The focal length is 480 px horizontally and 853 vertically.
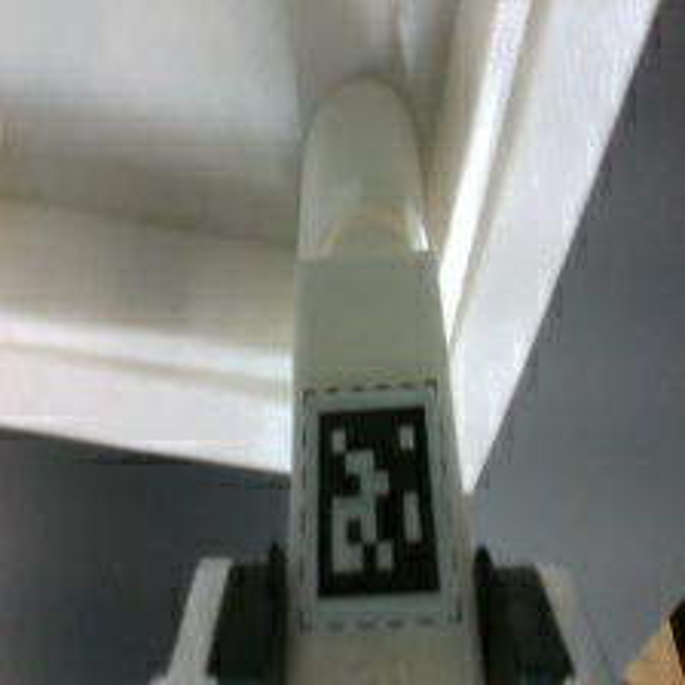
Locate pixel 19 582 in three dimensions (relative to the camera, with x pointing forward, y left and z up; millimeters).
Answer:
(246, 167, -70)

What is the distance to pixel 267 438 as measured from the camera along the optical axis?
151mm

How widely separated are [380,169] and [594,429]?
0.474 ft

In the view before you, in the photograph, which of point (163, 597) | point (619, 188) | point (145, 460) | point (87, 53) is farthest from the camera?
point (163, 597)

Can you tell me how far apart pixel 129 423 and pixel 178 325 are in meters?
0.028

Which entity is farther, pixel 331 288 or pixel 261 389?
pixel 261 389

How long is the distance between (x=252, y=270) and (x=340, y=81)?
43mm

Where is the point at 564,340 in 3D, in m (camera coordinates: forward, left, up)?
(0.175, -0.078, -0.001)

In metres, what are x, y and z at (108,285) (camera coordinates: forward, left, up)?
(0.136, 0.067, 0.008)

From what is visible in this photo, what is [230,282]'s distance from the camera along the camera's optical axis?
144 millimetres

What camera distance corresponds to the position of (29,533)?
226 millimetres

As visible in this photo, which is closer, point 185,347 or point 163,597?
point 185,347

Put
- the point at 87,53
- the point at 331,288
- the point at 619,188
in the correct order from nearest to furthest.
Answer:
the point at 331,288, the point at 87,53, the point at 619,188

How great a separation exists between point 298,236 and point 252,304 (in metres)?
0.020

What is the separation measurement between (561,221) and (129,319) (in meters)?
0.113

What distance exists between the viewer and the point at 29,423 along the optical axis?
146 millimetres

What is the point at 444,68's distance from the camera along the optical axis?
0.128 metres

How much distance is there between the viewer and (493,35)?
98 millimetres

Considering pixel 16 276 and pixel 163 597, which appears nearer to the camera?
pixel 16 276

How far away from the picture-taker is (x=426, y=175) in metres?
0.138

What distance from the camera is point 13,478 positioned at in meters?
0.208

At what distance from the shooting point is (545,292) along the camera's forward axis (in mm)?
126

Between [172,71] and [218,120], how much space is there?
0.013 meters
